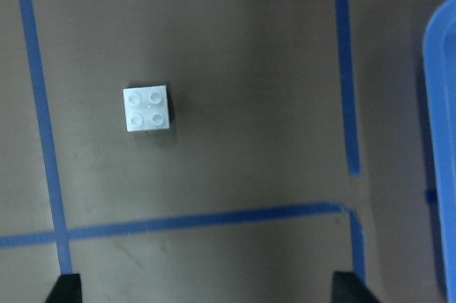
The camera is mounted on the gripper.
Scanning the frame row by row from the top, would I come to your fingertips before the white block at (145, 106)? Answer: no
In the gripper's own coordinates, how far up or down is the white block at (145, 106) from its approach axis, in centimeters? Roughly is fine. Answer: up by 6
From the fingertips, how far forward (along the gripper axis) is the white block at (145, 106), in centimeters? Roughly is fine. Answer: 14
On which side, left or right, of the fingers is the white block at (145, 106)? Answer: left
